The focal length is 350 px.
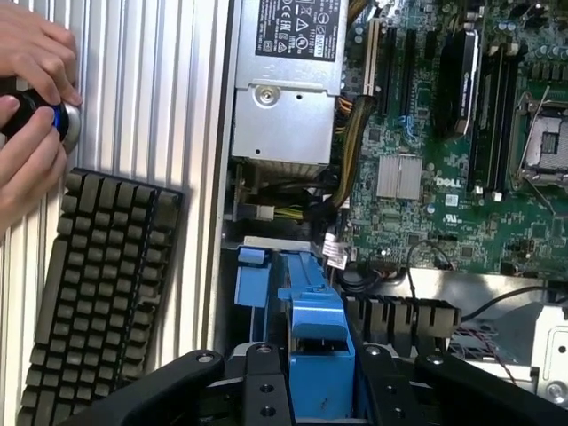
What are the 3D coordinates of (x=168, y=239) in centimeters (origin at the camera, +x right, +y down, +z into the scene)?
(-12.1, 2.3, 36.7)

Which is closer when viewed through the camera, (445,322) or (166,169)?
(445,322)

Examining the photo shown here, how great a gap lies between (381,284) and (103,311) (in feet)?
0.982

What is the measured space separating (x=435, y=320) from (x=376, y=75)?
246 millimetres

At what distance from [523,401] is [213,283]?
17.2 centimetres

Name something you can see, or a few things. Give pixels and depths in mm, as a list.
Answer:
- keyboard (98, 284): 372 mm

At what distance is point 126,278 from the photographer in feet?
1.202

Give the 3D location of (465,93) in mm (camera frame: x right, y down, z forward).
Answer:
(155, -105, 295)

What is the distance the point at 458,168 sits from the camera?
367 millimetres

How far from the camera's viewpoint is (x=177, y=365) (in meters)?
0.097

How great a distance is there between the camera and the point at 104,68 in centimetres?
39.2

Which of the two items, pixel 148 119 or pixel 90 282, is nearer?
pixel 90 282

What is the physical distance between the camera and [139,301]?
0.374 metres

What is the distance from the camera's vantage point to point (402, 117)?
0.354 metres

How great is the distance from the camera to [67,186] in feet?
1.194

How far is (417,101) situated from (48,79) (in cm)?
37.5

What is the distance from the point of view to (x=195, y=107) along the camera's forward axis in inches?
15.48
